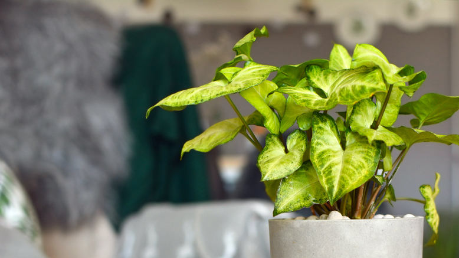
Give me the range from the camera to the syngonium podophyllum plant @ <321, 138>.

I'd estimate 76.2 cm.

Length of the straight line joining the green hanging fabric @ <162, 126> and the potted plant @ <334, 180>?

My estimate is 192.6 cm.

